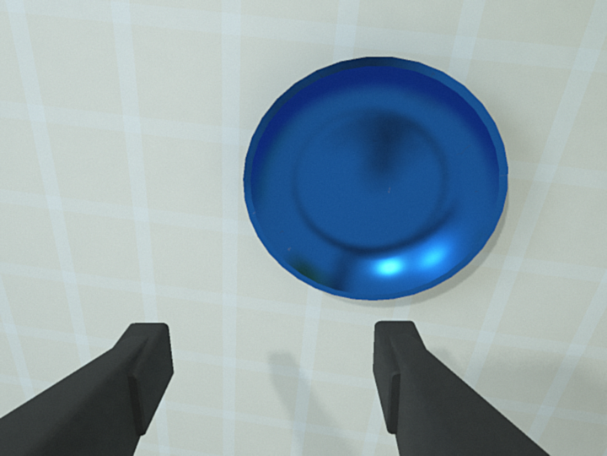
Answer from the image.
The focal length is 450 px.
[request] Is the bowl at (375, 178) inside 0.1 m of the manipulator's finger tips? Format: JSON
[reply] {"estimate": true}
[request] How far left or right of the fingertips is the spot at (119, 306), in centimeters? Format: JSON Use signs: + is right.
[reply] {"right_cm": -8.8}
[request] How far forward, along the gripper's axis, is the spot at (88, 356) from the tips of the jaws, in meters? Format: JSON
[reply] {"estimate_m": 0.110}
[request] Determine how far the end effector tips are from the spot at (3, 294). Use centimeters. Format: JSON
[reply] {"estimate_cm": 18.9}
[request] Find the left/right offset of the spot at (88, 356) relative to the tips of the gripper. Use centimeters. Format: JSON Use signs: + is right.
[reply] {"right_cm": -11.3}
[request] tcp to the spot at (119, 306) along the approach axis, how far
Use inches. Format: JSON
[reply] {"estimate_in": 3.9}
